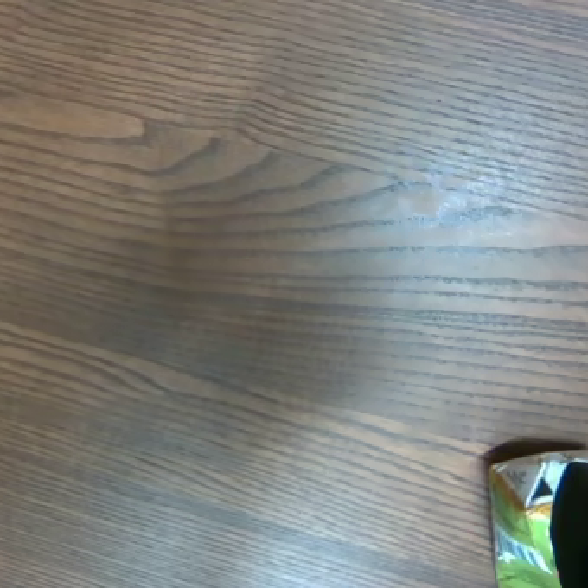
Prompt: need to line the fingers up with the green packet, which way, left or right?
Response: Right.

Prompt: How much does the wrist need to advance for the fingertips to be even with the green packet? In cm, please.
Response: 13.9 cm.

